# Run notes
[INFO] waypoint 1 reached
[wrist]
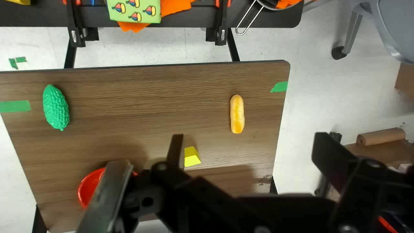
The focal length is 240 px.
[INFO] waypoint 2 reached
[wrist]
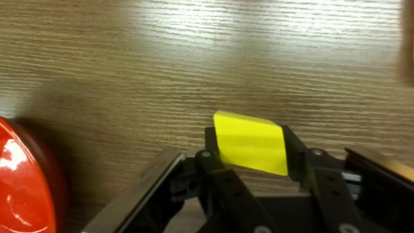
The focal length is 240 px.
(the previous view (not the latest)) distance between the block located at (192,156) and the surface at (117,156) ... 0.19 metres
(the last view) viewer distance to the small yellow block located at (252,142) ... 0.14 metres
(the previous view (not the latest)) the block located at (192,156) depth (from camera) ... 0.58 metres
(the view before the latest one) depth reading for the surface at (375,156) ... 1.48 metres
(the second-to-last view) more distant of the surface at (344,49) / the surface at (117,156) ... The surface at (344,49)
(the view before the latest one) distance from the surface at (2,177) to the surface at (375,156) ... 2.18 metres
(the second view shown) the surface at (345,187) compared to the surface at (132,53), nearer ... The surface at (345,187)
